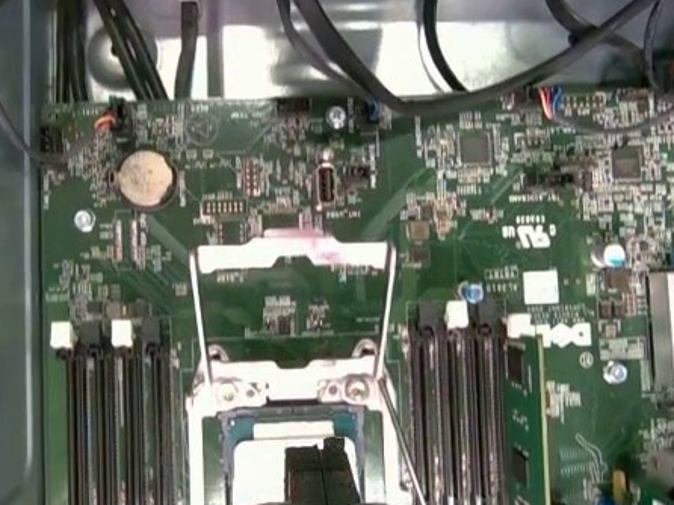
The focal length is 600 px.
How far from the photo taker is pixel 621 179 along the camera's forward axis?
23.6cm

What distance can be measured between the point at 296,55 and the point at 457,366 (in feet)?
0.442

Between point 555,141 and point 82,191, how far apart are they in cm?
17.9

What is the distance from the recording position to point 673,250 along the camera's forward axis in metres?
0.237

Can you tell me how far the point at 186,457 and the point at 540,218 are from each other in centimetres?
15.7

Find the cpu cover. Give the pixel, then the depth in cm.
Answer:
[242, 256], 17.9 cm

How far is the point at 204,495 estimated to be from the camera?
215 millimetres

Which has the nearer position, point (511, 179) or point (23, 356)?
point (23, 356)

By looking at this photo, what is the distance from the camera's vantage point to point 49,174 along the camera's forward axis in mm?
213

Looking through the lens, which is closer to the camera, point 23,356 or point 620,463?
point 23,356

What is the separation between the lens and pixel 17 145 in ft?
0.608

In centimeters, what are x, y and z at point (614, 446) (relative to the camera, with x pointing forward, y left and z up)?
(23.4, -10.2, -7.2)

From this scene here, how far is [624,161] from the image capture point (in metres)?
0.236

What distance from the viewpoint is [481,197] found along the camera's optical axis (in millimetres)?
230

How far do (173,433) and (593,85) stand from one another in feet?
0.693

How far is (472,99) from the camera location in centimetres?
22.1

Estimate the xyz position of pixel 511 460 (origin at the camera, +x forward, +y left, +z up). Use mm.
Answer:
(218, -60, -72)

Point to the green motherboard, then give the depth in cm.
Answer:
(257, 158), 22.1 cm

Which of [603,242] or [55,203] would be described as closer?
[55,203]
